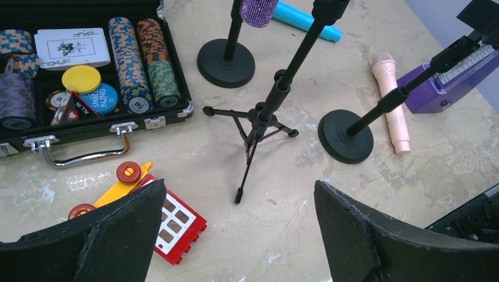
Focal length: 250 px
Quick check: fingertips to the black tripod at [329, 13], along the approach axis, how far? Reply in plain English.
Something like 11.8 cm.
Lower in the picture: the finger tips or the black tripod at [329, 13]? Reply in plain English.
In the picture, the finger tips appear lower than the black tripod at [329, 13].
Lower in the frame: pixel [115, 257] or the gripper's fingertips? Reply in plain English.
Pixel [115, 257] is lower in the frame.
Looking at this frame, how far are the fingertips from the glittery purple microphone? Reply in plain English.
It measures 21.4 cm.
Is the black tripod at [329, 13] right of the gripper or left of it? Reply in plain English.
Going by the photo, right.
